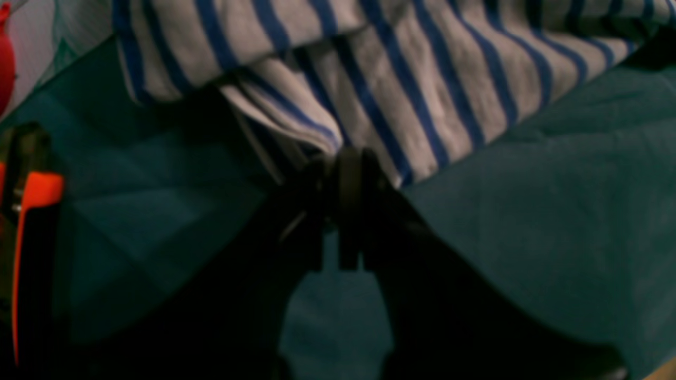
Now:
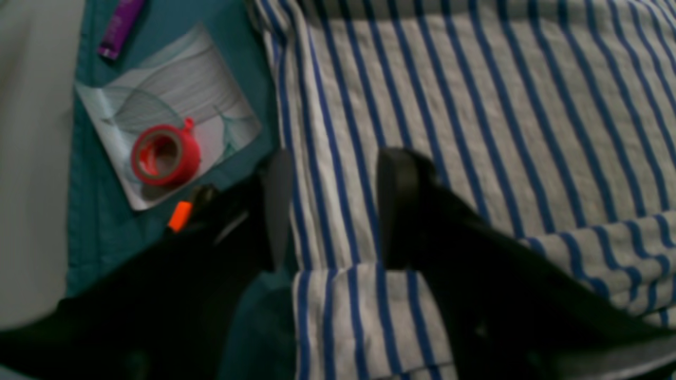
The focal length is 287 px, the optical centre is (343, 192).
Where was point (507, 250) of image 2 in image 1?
on the gripper
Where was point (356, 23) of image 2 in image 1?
out of view
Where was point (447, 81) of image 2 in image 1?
out of view
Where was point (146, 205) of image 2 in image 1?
out of view
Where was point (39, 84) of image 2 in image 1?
out of view
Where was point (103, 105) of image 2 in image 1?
out of view
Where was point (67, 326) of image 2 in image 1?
on the gripper
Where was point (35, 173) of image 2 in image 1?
out of view
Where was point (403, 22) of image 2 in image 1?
out of view
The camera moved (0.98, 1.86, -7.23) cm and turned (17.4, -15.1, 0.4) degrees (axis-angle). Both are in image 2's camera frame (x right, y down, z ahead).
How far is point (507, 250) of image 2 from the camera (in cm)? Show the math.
In image 1: it moves with the camera, so can't triangulate
Estimated depth ≈ 6.1 cm
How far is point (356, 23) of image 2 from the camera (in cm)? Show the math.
In image 1: out of view, so can't triangulate
Estimated depth ≈ 22.1 cm
